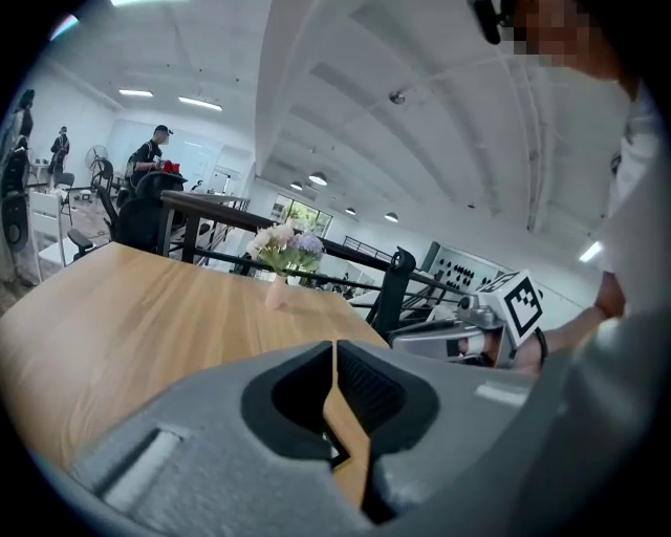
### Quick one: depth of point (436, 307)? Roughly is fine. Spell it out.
One hundred sixty-nine centimetres

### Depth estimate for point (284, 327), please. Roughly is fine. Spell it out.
Forty-seven centimetres

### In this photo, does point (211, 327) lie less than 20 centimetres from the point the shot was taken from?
No

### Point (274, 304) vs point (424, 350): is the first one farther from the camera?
Yes

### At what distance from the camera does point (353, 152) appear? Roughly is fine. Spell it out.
Four hundred thirteen centimetres

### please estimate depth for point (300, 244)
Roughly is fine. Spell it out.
Forty-eight centimetres

